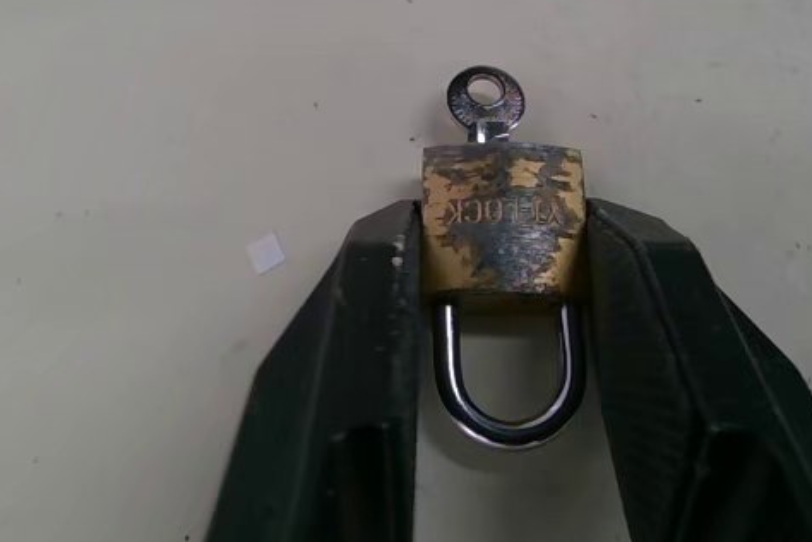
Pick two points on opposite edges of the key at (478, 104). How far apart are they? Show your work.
Actual span ≈ 1.2 cm
Opposite edges: (450, 114), (522, 90)
Apparent span = √((522 − 450)² + (114 − 90)²) = 76 px
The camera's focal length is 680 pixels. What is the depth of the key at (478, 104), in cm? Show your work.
Depth = focal length × actual span / apparent span = 680 × 1.2 / 76 = 10.7 cm
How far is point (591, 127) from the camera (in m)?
0.114
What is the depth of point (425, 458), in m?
0.094
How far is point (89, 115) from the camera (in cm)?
11.7
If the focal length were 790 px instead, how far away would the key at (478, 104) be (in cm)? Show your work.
Depth = focal length × actual span / apparent span = 790 × 1.2 / 76 = 12.5 cm
